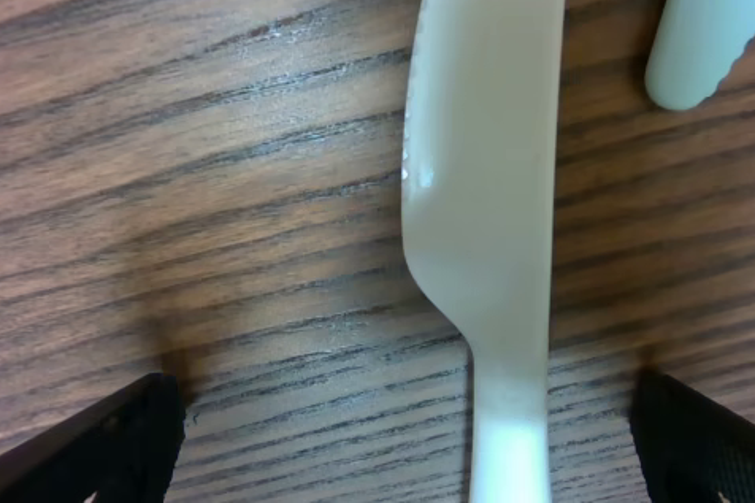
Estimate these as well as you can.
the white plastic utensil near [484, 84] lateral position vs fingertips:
Right: 12 mm
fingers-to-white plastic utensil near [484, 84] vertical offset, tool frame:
Up: 57 mm
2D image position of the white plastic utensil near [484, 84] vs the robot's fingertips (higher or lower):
Higher
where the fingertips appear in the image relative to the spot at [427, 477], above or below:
Above
